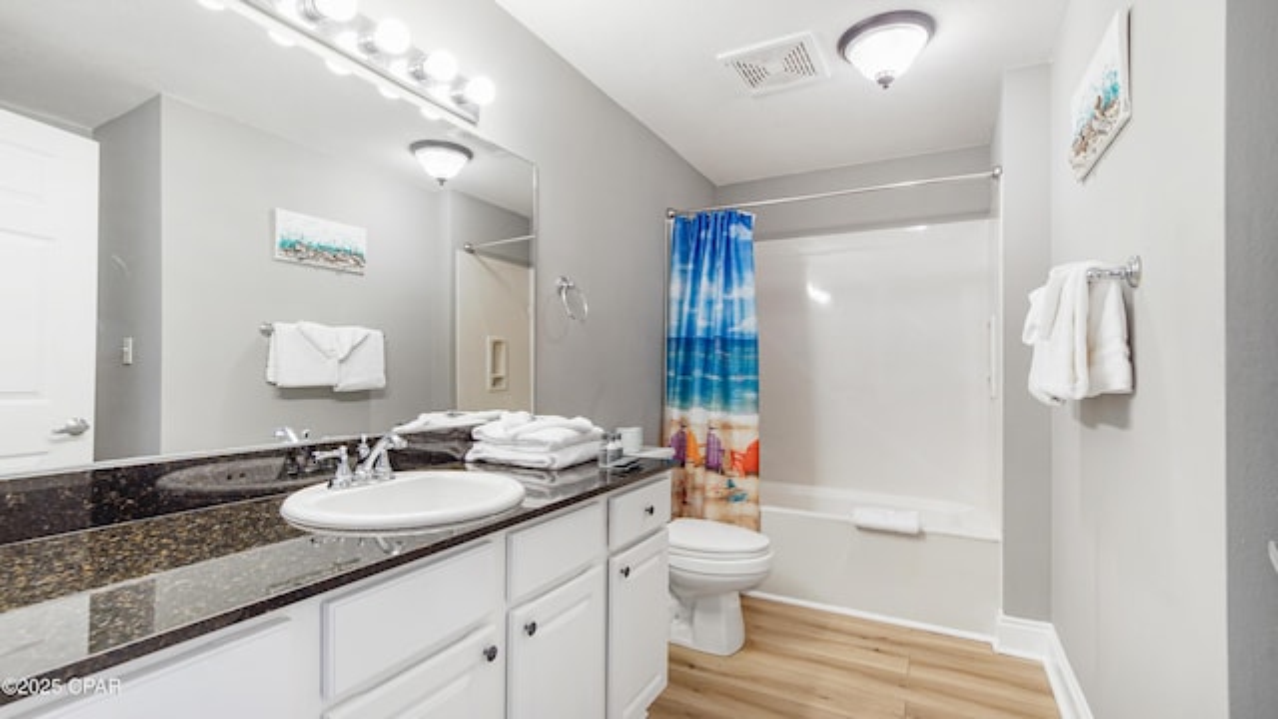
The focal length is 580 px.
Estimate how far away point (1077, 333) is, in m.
1.41
